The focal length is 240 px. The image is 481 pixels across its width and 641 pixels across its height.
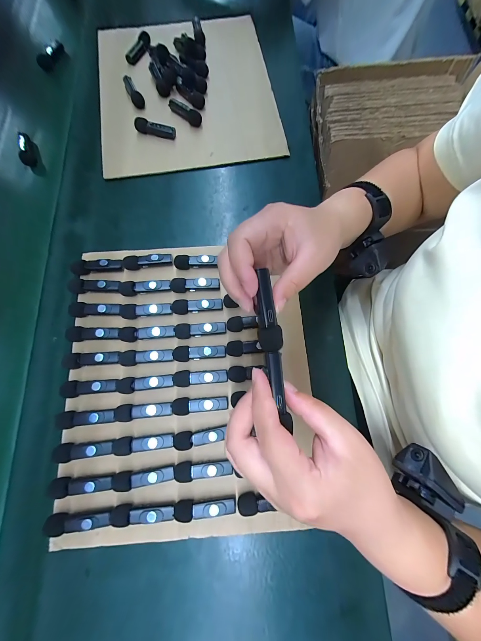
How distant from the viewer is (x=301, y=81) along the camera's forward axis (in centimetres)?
75.3

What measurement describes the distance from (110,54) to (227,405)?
2.092 feet

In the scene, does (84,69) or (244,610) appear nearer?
(244,610)

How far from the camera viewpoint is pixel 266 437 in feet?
0.503

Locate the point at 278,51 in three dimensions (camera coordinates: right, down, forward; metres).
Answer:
(0.100, -0.705, 0.637)

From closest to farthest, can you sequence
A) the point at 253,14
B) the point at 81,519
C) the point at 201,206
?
1. the point at 81,519
2. the point at 201,206
3. the point at 253,14

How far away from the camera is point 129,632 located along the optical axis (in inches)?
9.53

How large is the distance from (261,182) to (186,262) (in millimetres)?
179

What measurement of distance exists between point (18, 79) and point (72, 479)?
0.650 metres

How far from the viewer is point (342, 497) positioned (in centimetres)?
13.8

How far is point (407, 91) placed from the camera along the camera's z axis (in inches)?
21.24

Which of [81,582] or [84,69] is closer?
[81,582]

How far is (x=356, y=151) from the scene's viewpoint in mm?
563

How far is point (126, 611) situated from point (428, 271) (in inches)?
17.33

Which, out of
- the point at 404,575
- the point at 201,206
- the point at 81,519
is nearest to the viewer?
the point at 404,575

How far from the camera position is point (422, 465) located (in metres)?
0.210

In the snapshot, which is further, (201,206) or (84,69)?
(84,69)

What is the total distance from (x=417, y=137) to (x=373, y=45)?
0.824 ft

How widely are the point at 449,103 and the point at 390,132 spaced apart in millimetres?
133

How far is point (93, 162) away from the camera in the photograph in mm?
388

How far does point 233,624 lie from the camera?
24.8cm

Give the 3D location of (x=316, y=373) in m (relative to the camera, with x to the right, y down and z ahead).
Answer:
(0.098, 0.068, 0.311)

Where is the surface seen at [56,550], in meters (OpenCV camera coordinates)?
(-0.192, 0.239, 0.253)
